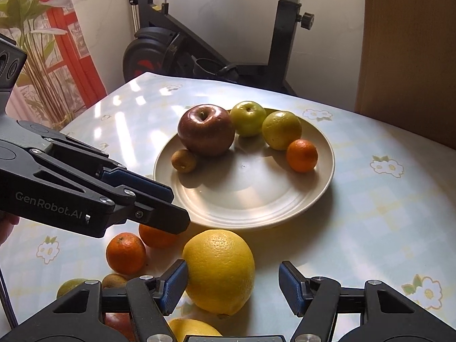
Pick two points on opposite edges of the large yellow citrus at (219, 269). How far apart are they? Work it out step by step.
True size ≈ 5.2 cm
Opposite edges: (215, 229), (224, 314)
Apparent size = √((224 - 215)² + (314 - 229)²) = 85 px
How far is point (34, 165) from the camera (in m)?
0.095
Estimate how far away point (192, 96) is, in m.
0.438
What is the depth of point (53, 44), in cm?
53.8
